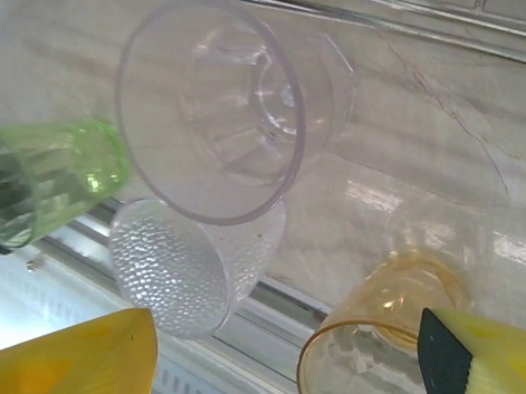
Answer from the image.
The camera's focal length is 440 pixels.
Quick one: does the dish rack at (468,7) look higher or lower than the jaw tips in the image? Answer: higher
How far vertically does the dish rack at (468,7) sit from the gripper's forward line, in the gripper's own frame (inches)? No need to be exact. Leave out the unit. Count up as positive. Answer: +2
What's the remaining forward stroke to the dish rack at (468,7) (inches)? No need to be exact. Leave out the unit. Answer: 5
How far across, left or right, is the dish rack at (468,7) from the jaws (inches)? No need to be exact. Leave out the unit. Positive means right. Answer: +3
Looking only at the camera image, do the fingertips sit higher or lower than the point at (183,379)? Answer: higher
